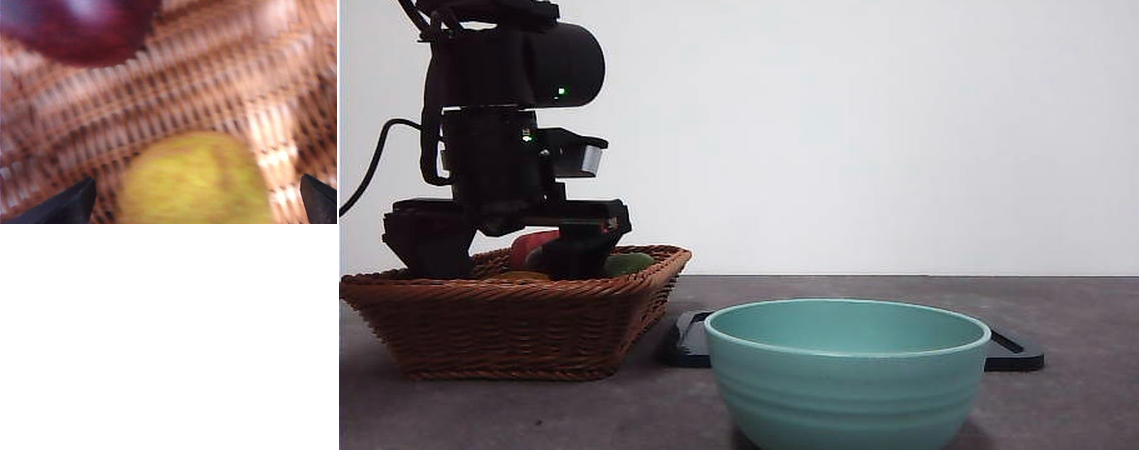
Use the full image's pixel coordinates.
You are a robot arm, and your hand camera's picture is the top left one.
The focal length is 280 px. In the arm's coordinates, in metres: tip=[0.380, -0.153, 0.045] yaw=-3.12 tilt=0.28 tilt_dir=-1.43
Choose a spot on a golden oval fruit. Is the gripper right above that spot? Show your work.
Golden oval fruit: at (198, 199)
Where the gripper would land: (201, 183)
Error right in the image ≈ 0.000 m
Error up in the image ≈ 0.007 m (measured parallel to the ground, though from here the point appears below the landing spot)
Image right, in the arm's axes = (cos(yaw), sin(yaw)) = (cos(-3.12), sin(-3.12)) = (-1.000, -0.022)
Image up, in the arm's axes = (-sin(yaw), cos(yaw)) = (0.022, -1.000)
Move = error right * image right + error up * image up = 0.000 * (-1.000, -0.022) + 0.007 * (0.022, -1.000) = (0.000, -0.007) m
Target = tip + move = (0.380, -0.153) + (0.000, -0.007) = (0.380, -0.160) m
Distance to move = sqrt(0.000^2 + (-0.007)^2) = 0.007 m
Lined up (within 0.02 m)? 0.007 < 0.02, so yes
